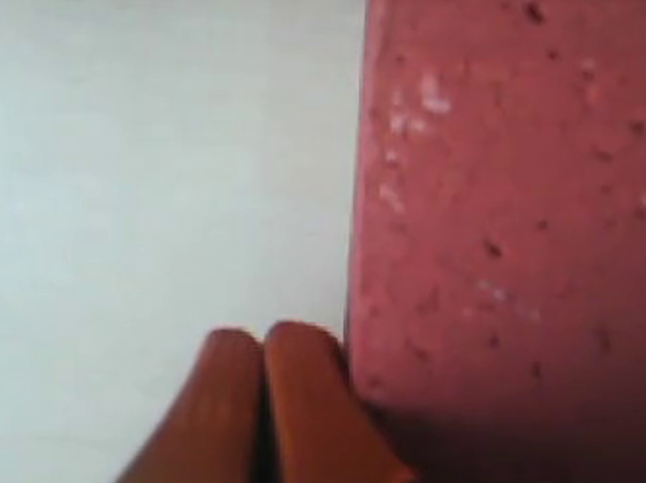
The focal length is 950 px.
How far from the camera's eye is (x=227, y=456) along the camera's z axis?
0.087 m

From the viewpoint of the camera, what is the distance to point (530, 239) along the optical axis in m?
0.100

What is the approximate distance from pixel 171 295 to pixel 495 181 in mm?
68

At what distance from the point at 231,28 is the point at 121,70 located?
0.060ft

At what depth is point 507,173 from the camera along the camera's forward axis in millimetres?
99

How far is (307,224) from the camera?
150 millimetres

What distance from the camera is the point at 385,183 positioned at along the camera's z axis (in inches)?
3.96

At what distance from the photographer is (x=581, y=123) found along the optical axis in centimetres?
9.7

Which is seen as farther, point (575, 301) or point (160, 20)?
point (160, 20)

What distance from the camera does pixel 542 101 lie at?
0.319 ft

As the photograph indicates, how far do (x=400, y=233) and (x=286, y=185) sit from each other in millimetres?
50

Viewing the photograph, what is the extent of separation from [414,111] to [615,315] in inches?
1.15

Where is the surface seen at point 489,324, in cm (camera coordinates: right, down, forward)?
(1.7, 0.9, 10.2)

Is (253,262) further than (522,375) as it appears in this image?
Yes

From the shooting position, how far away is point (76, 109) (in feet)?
0.478

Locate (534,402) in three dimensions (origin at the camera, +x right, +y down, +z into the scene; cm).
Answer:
(2.2, 1.7, 10.3)

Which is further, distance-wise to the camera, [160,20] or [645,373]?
[160,20]

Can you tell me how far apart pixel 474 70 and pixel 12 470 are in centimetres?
10.4

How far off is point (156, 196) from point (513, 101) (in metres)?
0.069

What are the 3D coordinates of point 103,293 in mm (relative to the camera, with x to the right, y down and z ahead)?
(-35, 8, 151)

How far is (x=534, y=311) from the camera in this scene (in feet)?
0.333
